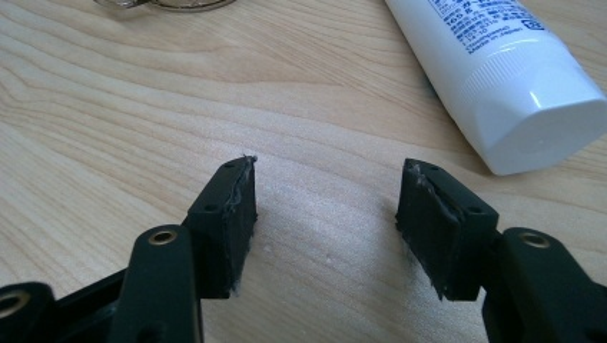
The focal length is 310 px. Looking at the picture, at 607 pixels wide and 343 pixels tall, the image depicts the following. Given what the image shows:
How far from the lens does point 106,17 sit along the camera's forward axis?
0.534ft

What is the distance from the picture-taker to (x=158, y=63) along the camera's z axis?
0.479 ft

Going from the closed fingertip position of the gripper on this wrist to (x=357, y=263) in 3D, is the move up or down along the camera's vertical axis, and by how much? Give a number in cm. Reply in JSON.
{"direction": "down", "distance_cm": 2.4}

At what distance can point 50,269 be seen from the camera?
99 millimetres

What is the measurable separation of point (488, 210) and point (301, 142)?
7.4 centimetres

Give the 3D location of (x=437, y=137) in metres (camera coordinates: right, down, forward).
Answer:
(0.055, -0.014, 0.126)

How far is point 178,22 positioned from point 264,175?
104 mm

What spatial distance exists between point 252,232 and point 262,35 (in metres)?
0.104

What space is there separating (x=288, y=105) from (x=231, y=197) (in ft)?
0.230

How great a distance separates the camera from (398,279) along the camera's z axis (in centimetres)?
9.9

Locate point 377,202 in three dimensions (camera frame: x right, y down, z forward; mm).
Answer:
(27, 11, 112)

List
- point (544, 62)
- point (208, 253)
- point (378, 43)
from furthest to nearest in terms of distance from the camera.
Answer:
point (378, 43) → point (544, 62) → point (208, 253)

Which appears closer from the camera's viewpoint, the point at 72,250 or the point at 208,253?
the point at 208,253

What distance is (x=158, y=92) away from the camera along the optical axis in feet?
0.449

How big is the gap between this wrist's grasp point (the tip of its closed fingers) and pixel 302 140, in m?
0.024

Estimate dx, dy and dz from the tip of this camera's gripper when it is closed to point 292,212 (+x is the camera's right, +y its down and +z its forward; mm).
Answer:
(-12, 8, -3)

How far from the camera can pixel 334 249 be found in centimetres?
10.3

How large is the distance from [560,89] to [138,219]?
13.7 centimetres

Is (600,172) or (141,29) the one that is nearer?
(600,172)

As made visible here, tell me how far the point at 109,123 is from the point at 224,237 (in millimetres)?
94

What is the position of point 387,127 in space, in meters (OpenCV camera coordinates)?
(0.035, -0.018, 0.128)

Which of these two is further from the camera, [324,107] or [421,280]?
[324,107]

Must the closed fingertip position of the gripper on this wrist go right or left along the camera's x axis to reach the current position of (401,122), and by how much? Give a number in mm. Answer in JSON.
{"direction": "right", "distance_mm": 32}

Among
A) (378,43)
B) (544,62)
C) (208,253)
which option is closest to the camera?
(208,253)

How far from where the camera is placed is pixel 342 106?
0.439 feet

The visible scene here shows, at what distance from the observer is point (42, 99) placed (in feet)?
0.441

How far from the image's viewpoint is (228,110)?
0.433 feet
